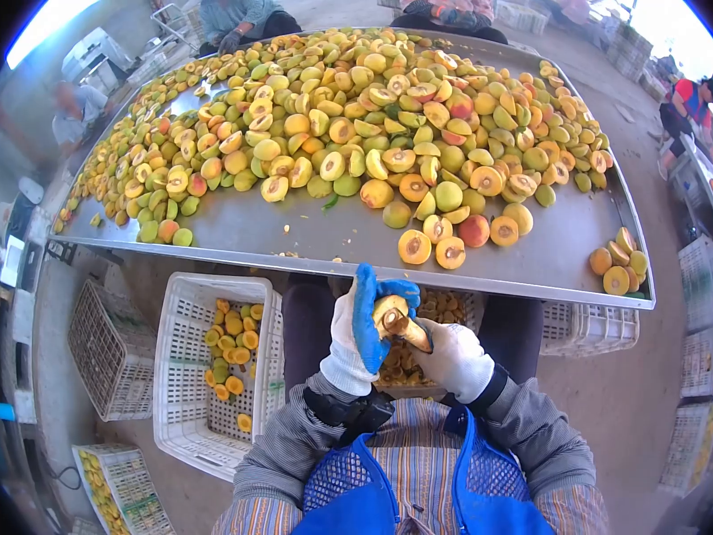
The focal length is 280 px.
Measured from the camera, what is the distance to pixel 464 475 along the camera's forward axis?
0.189 m

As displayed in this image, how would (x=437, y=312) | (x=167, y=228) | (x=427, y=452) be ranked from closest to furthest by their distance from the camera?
1. (x=427, y=452)
2. (x=167, y=228)
3. (x=437, y=312)

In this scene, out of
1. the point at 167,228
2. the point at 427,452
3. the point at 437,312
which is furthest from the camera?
the point at 437,312

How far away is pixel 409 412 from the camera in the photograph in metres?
0.377

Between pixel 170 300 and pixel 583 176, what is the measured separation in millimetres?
1192

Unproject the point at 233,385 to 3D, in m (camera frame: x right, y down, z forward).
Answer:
(-0.406, 0.380, 0.775)

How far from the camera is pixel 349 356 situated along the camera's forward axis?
270 millimetres

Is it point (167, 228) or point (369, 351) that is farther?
point (167, 228)

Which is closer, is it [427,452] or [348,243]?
[427,452]

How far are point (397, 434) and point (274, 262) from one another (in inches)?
13.39

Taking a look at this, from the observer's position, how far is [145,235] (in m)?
0.530

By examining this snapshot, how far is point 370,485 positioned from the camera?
0.194 m

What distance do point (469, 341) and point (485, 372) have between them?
4.7 centimetres

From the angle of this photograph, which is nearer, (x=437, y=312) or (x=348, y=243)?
(x=348, y=243)

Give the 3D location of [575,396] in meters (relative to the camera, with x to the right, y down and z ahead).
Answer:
(0.816, 0.479, 0.694)

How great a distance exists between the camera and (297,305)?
47.9 centimetres

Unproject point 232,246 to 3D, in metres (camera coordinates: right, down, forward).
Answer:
(-0.259, -0.045, 0.533)

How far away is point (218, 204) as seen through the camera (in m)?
0.595

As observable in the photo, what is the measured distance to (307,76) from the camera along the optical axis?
591mm

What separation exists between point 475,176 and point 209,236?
0.574 m

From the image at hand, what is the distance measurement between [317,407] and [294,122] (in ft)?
1.867

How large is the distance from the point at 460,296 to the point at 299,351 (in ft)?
1.494

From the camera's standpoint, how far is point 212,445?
622mm
